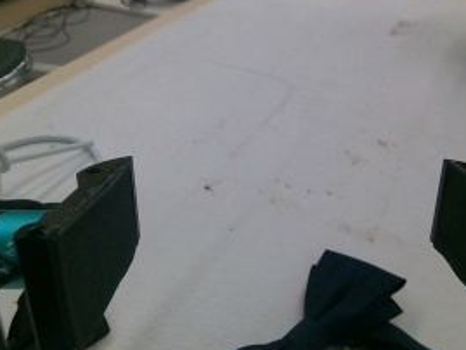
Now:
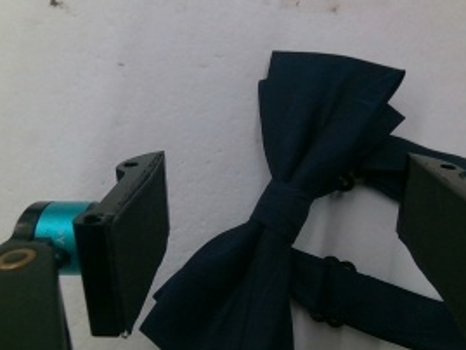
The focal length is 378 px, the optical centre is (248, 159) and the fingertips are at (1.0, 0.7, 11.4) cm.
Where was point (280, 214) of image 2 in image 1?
[304, 338]
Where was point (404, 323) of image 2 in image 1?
out of view
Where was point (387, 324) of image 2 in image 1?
out of view
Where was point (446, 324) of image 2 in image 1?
out of view
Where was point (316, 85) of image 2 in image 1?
[347, 274]
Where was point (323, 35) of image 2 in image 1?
[360, 252]
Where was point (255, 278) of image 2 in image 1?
out of view
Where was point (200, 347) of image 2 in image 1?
out of view
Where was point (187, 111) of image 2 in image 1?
[261, 268]
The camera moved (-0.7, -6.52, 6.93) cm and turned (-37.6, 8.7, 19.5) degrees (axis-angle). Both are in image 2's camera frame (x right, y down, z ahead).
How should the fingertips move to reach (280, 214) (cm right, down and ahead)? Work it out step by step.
Match in image 1: (304, 338)
Lens distortion: small
With the camera's turn undone = (304, 338) rotated by (37.6, -8.7, -19.5) degrees = (254, 63)
Shift in y = 63 - 214 = -151 px
Pixels from centre = 63 - 159 = -96 px
Depth = (focal length * move down - pixels from centre * move ahead) / shift = (378 * (-6.52) - (-96) * 6.93) / (-151) = (-2464.56 - (-665.28)) / (-151) = -1799.28 / (-151) = 11.9 cm
Right of the camera = (x - centre x) * depth / focal length = (280 - 248) * 11.9 / 378 = 1.0 cm
Down from the camera = (y - centre y) * depth / focal length = (214 - 159) * 11.9 / 378 = 1.7 cm
From the fingertips = (right, down, depth) - fingertips = (1.0, 1.7, 11.9) - (1.0, 0.7, 11.4) = (0.0, 1.0, 0.5) cm
Between the fingers? maybe
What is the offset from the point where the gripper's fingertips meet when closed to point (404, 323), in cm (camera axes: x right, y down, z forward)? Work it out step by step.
Match in image 1: out of view, so can't triangulate
Estimated depth ~ 12.4 cm
Right of the camera = (x - centre x) * depth / focal length = (404 - 248) * 12.4 / 378 = 5.1 cm
Down from the camera = (y - centre y) * depth / focal length = (323 - 159) * 12.4 / 378 = 5.4 cm
From the fingertips = (right, down, depth) - fingertips = (5.1, 5.4, 12.4) - (1.0, 0.7, 11.4) = (4.1, 4.7, 1.0) cm
Between the fingers? no
